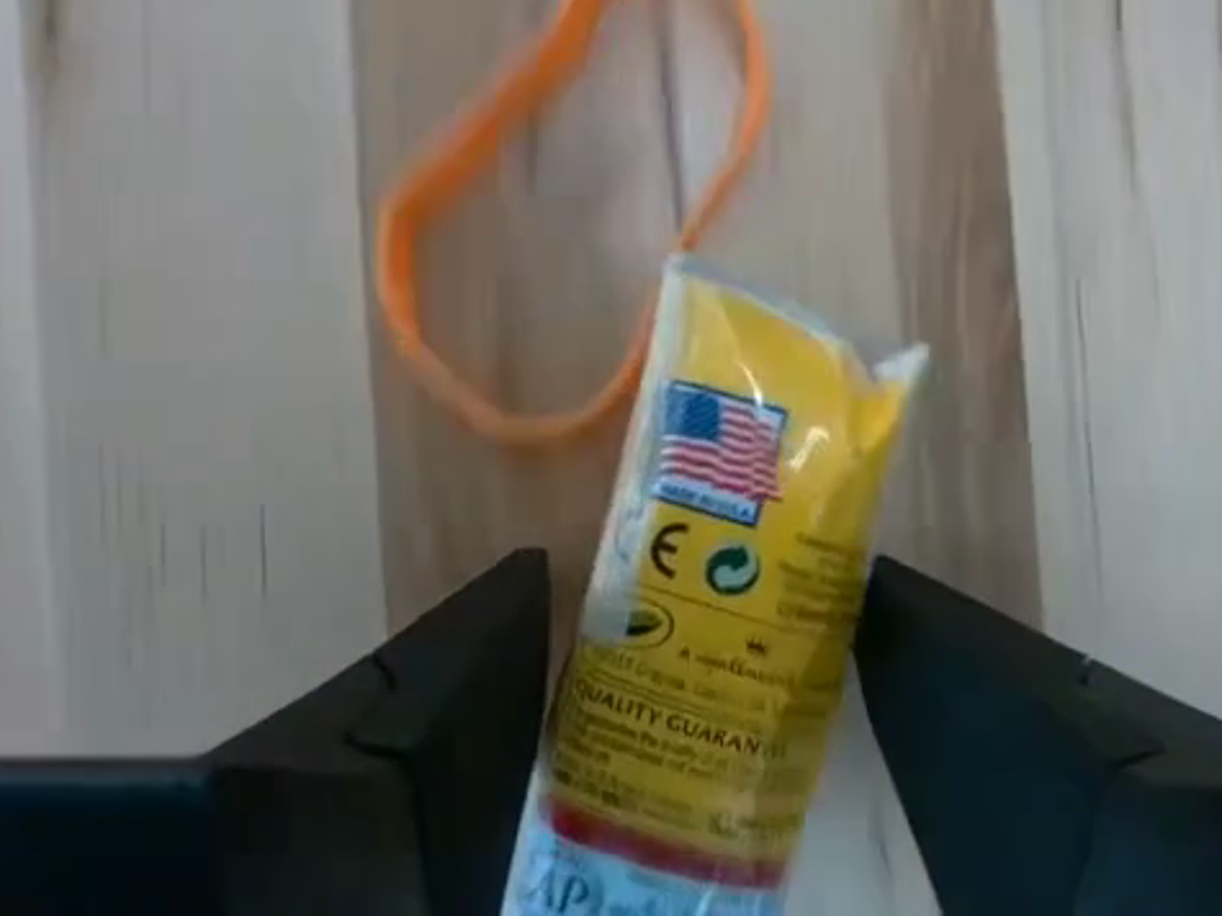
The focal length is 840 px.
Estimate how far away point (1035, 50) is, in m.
0.11
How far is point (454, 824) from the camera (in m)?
0.07
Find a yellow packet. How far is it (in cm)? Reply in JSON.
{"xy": [726, 608], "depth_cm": 8.9}
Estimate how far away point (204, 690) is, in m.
0.11
